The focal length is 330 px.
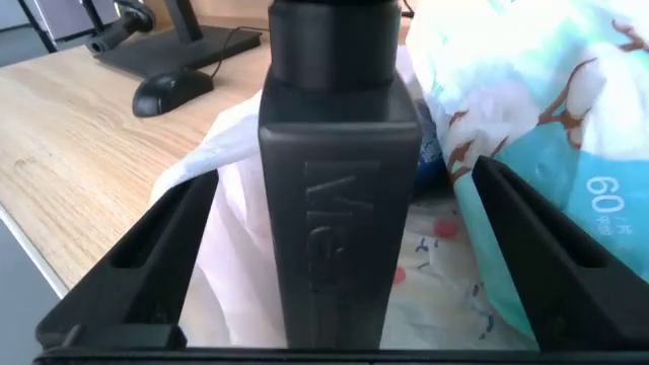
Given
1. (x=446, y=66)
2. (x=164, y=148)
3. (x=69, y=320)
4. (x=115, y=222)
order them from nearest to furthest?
(x=69, y=320) < (x=446, y=66) < (x=115, y=222) < (x=164, y=148)

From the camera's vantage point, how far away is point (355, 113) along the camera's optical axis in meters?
0.069

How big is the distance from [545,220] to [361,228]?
0.053m

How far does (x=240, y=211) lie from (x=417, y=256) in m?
0.085

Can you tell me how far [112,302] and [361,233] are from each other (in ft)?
0.181

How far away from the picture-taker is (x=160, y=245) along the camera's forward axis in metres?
0.080

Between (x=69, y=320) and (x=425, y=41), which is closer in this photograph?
(x=69, y=320)

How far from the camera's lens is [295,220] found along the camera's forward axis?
80 millimetres

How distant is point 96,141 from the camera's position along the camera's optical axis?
31.3 cm

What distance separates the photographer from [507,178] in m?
0.110

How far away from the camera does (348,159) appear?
69mm

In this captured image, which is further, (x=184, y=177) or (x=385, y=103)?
(x=184, y=177)

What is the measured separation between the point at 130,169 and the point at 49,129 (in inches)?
6.41

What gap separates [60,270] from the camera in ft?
0.610

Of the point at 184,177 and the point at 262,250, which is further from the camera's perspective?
the point at 262,250

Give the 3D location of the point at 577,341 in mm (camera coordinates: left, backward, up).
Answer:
(-55, -70, -34)

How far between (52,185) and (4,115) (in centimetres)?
24.2

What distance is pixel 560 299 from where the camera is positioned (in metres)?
0.076

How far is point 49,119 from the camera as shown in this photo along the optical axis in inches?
14.58

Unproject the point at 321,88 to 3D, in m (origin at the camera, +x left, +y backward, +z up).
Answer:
(0.000, -0.075, 0.022)

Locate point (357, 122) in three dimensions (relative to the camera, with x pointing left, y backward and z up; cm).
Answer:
(-0.7, -6.7, 1.3)

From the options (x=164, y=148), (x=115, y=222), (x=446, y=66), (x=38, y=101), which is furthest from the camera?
(x=38, y=101)

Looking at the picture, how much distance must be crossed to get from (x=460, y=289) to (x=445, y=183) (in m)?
0.067
